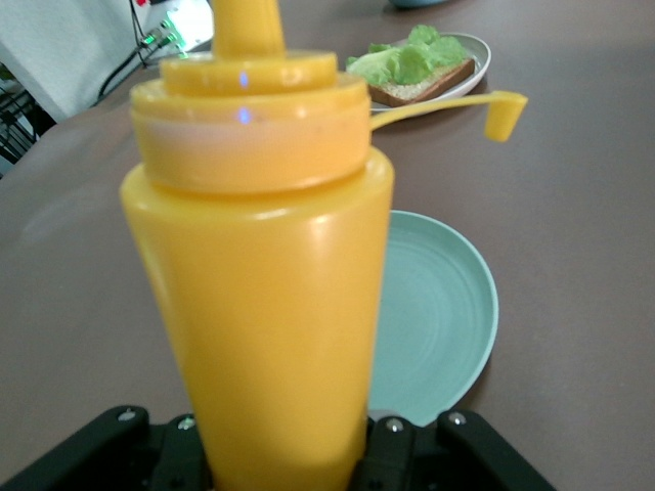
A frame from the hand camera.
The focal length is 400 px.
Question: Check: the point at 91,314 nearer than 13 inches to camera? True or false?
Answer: false

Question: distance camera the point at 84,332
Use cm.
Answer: 40 centimetres

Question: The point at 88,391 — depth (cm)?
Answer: 35 centimetres

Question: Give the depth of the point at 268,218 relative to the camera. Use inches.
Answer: 2 inches

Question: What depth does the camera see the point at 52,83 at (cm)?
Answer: 100 centimetres

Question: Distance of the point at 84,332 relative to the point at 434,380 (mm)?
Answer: 348 millimetres

